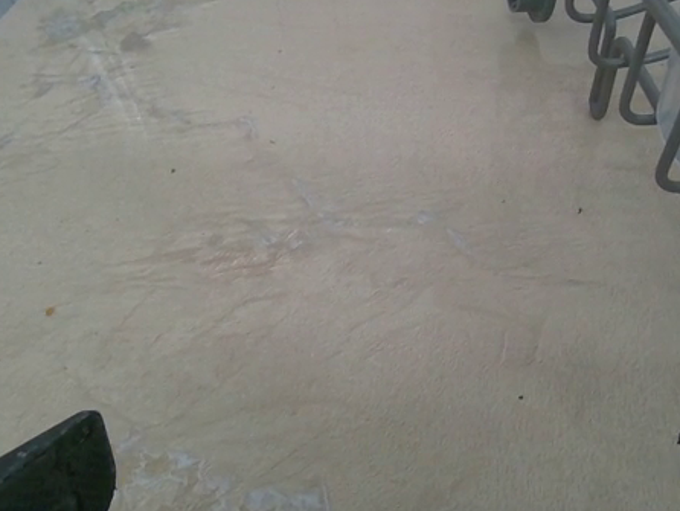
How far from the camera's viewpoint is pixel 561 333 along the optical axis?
0.18 metres

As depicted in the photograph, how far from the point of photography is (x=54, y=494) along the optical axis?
8.7cm

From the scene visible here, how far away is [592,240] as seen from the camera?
0.20 meters

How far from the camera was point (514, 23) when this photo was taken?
28.1 cm

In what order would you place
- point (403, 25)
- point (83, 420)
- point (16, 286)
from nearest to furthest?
point (83, 420), point (16, 286), point (403, 25)

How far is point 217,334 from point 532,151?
136 millimetres

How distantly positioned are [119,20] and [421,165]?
0.20m

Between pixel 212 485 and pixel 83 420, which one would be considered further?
pixel 212 485

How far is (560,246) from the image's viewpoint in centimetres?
19.7

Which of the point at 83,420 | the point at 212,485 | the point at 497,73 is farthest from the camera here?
the point at 497,73

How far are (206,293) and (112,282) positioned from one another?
0.04 metres

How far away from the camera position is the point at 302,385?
0.590 feet

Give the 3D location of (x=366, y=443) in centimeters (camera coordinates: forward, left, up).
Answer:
(16.6, -0.8, -5.2)

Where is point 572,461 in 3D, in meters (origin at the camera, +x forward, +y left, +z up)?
(0.155, -0.062, -0.055)

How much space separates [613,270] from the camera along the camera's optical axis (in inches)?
7.41

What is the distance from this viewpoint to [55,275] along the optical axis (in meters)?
0.22

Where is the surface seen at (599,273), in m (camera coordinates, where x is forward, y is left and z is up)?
(0.189, -0.085, -0.006)

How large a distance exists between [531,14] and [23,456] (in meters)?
0.27

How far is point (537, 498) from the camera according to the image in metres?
0.15

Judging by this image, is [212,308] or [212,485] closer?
[212,485]

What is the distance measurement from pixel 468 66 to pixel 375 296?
0.13 meters

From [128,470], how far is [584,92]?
220 millimetres

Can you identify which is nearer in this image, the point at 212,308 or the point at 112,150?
the point at 212,308
